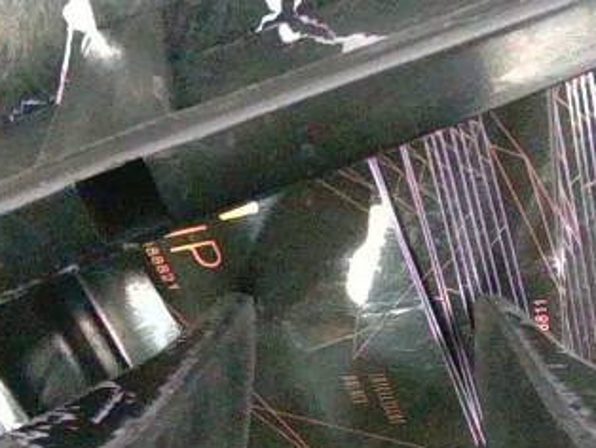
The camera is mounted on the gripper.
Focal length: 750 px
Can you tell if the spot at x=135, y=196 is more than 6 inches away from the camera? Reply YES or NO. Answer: NO
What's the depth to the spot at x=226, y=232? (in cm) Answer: 14.9 centimetres
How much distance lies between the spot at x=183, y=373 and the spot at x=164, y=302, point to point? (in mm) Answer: 53 millimetres
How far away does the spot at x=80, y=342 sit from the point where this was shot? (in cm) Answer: 14.9 centimetres
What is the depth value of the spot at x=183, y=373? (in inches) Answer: 4.1 inches
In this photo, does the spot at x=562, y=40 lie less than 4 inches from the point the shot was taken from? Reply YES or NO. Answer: YES
